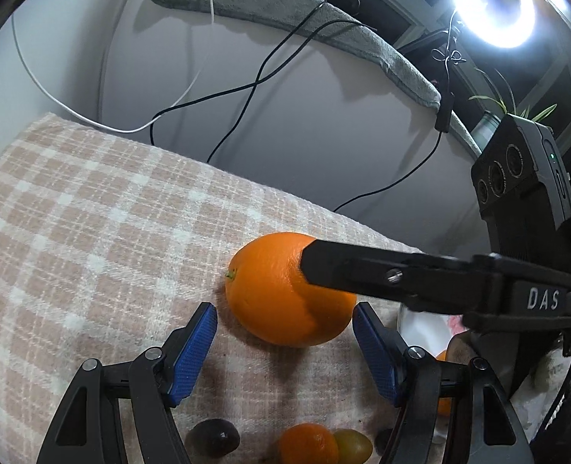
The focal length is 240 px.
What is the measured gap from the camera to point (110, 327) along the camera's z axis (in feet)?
0.307

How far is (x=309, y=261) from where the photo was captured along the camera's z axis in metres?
0.093

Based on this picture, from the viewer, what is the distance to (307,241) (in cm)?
11.7

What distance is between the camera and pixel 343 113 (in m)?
0.311

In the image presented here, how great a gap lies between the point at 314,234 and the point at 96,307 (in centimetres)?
18.5

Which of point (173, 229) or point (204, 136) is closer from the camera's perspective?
point (173, 229)

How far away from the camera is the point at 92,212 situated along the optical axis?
0.120 metres

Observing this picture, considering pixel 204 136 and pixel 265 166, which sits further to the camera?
pixel 265 166

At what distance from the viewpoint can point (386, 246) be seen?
0.282 metres

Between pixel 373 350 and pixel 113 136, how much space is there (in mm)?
243

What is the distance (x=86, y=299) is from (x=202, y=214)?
10.2 centimetres

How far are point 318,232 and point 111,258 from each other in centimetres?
17.6

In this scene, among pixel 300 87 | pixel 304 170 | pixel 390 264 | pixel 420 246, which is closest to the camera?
pixel 390 264

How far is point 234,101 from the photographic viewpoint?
0.294m

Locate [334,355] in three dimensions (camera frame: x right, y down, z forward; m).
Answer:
(0.037, 0.091, 0.157)

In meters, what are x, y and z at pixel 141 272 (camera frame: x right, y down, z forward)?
(-0.085, 0.023, 0.121)

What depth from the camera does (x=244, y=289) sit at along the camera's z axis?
0.348 feet
